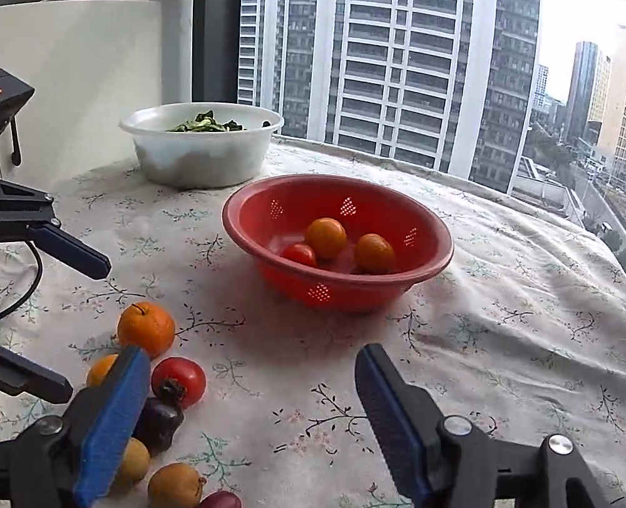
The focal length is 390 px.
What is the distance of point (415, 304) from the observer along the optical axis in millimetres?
318

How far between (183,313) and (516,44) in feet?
2.598

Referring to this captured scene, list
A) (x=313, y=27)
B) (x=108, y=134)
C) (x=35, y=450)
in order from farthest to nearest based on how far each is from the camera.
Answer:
1. (x=313, y=27)
2. (x=108, y=134)
3. (x=35, y=450)

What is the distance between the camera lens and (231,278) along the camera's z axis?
1.073 feet

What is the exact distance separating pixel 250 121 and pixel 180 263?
0.348 meters

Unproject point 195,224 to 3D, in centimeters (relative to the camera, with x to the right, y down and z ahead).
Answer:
(-12.6, -3.2, 40.0)

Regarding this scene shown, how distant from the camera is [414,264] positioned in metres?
0.345

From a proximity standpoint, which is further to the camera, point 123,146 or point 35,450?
point 123,146

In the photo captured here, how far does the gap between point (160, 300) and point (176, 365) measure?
0.320ft

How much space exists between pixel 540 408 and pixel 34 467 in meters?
0.299

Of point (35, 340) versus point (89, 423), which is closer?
point (89, 423)

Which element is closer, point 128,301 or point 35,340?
point 35,340

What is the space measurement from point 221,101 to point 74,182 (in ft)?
1.487

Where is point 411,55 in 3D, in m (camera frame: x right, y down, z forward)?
(0.223, -0.414, 0.718)

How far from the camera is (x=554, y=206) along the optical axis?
0.743 metres

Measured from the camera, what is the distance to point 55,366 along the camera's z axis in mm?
207

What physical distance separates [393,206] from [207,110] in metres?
0.392

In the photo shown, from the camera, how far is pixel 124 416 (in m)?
0.083

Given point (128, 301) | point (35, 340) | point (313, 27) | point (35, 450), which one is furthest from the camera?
point (313, 27)

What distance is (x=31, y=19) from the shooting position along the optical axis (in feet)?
1.280

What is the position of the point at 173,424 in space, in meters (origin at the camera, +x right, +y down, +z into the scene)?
(-0.070, 0.090, 0.177)

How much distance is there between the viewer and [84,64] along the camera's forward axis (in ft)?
1.726

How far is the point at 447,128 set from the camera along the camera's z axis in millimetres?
769
